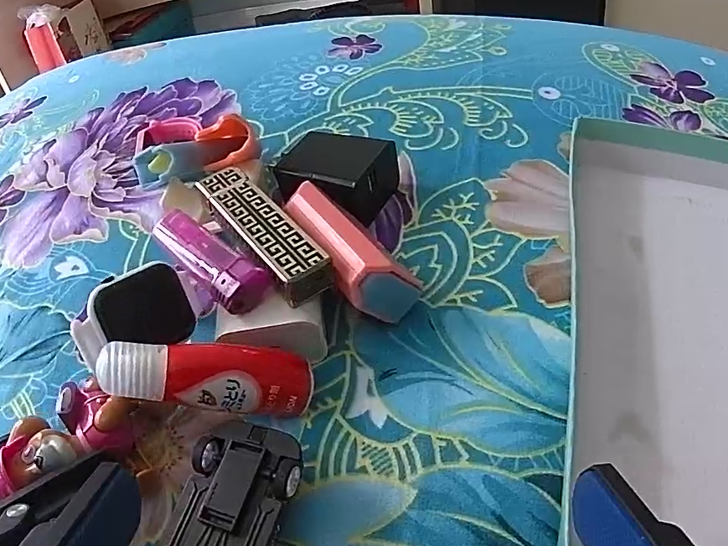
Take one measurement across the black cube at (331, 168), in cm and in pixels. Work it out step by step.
Physical span ≈ 6.2 cm
Edge pixels: (283, 153), (398, 190)
Apparent span = √((398 − 283)² + (190 − 153)²) = 121 px
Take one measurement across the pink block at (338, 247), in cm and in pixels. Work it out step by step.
Physical span ≈ 6.9 cm
Edge pixels: (289, 199), (405, 313)
Apparent span = √((405 − 289)² + (313 − 199)²) = 163 px
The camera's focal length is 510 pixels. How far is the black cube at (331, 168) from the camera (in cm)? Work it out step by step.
Distance from the camera = focal length × physical span ÷ apparent span = 510 × 6.2 ÷ 121 = 26.1 cm
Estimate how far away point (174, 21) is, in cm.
145.2
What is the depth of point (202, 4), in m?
1.501
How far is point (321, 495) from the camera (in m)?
0.166
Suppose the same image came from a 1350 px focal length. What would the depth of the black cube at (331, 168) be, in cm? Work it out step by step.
Distance from the camera = focal length × physical span ÷ apparent span = 1350 × 6.2 ÷ 121 = 69.2 cm
